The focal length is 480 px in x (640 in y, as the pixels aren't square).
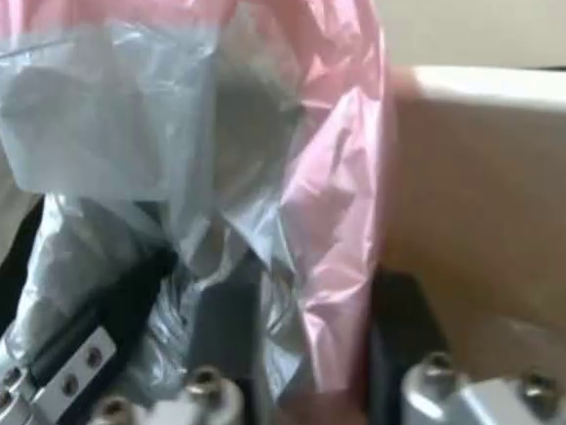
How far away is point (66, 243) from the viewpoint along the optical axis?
15.3cm

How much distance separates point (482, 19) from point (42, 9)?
27.1 cm

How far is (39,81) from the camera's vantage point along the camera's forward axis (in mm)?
107

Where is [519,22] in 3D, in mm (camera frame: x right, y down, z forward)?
(142, -85, 290)

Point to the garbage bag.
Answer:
[189,72]

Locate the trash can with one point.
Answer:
(559, 189)

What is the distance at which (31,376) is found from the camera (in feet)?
0.489

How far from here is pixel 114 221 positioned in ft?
0.509

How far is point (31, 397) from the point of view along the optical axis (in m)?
0.148

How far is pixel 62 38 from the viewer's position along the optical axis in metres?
0.105

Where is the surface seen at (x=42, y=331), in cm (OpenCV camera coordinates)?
(-8.1, 3.0, 15.5)

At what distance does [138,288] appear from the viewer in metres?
0.158

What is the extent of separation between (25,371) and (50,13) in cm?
9.0

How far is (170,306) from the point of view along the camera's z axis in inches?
6.21

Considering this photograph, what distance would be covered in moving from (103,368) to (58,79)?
0.265 ft
